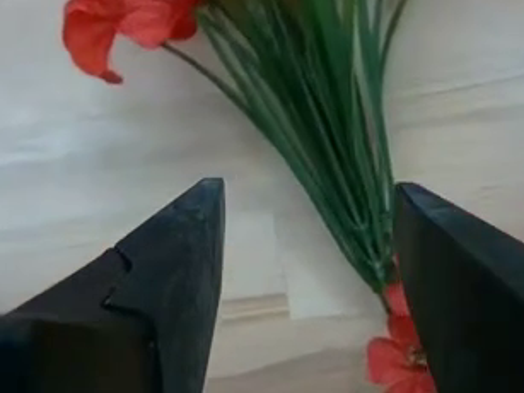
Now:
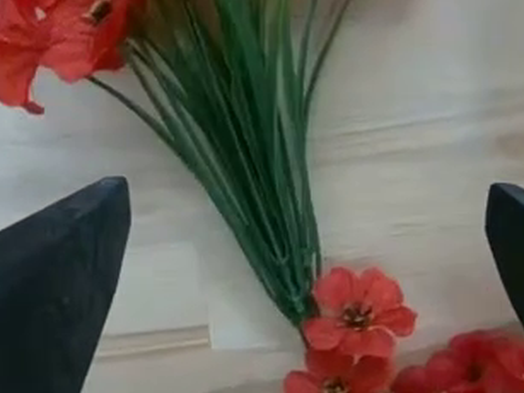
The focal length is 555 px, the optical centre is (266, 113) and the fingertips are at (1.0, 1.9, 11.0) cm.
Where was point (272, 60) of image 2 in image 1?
[347, 23]
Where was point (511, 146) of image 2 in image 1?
out of view
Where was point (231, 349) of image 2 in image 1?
[311, 316]
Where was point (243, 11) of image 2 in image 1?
out of view
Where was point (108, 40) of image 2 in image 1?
[182, 6]
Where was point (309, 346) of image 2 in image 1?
[391, 312]
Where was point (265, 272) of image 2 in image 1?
[345, 239]
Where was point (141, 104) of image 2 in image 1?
[216, 72]
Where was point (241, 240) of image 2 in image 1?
[321, 208]
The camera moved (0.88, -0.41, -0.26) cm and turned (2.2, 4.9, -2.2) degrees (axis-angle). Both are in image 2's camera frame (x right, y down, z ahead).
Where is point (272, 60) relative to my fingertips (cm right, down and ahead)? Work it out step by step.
Match in image 1: (347, 23)
Lens distortion: small
Without the rotation = (347, 23) rotated by (-2.2, -4.9, 2.2) degrees = (302, 48)
Parallax in x = 302 - 272 = 30 px
Pixels from centre = 302 - 266 = 36 px
Depth = (focal length * move right - pixels from centre * move ahead) / parallax = (555 * 0.88 - 36 * (-0.26)) / 30 = (488.4 - (-9.36)) / 30 = 497.76 / 30 = 16.6 cm
Right of the camera = (x - centre x) * depth / focal length = (272 - 266) * 16.6 / 555 = 0.2 cm
Down from the camera = (y - centre y) * depth / focal length = (60 - 113) * 16.6 / 555 = -1.6 cm
From the fingertips = (right, down, depth) - fingertips = (0.2, -1.6, 16.6) - (1.0, 1.9, 11.0) = (-0.8, -3.5, 5.6) cm
Between the fingers? no
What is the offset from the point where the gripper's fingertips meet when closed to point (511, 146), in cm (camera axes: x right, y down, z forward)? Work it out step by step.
Match in image 1: out of view, so can't triangulate
Depth by eye: about 19.2 cm
Right of the camera = (x - centre x) * depth / focal length = (511 - 266) * 19.2 / 555 = 8.5 cm
Down from the camera = (y - centre y) * depth / focal length = (146 - 113) * 19.2 / 555 = 1.1 cm
From the fingertips = (right, down, depth) - fingertips = (8.5, 1.1, 19.2) - (1.0, 1.9, 11.0) = (7.5, -0.8, 8.2) cm
Between the fingers? no
